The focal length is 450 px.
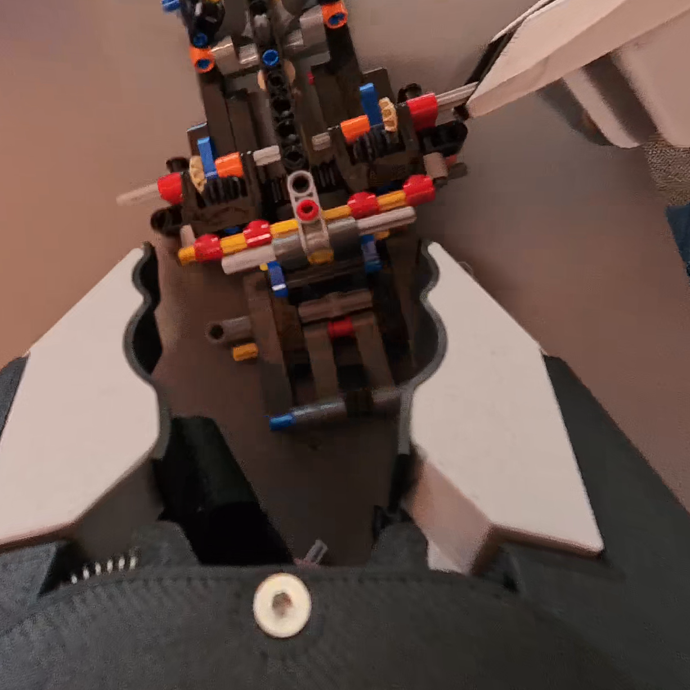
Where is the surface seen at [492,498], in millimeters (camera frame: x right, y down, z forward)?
(20, 21, 70)

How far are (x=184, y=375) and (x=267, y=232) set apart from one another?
0.059 meters

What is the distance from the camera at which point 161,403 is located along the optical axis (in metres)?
0.076

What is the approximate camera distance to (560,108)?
0.181 meters

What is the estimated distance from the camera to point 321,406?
14.1cm

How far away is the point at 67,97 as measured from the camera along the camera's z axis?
0.155 meters

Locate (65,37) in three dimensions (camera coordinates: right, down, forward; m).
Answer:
(-0.114, -0.125, 0.157)

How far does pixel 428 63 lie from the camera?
17.6 cm

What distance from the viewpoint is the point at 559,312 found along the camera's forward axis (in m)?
0.172

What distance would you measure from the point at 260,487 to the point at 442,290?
0.088 metres

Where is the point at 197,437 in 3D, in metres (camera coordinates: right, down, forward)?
(-0.044, 0.027, 0.133)

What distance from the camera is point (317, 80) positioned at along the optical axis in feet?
0.468

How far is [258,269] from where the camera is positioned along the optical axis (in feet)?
0.454

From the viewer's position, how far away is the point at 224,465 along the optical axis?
0.415ft
